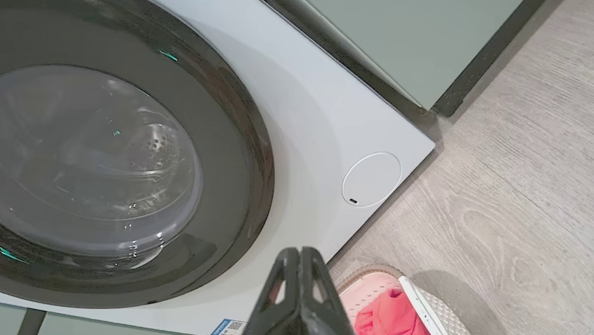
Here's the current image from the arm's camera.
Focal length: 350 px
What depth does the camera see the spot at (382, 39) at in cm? 50.3 cm.
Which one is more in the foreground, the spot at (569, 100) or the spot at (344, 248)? The spot at (569, 100).
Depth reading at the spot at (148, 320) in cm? 65.8 cm.
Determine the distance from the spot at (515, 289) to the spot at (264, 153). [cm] 38.7 cm.
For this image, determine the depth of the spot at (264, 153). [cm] 48.8 cm.
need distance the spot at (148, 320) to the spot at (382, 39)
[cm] 65.5 cm.
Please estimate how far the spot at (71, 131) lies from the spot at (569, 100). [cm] 70.0 cm.
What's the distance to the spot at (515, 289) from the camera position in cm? 44.7 cm.
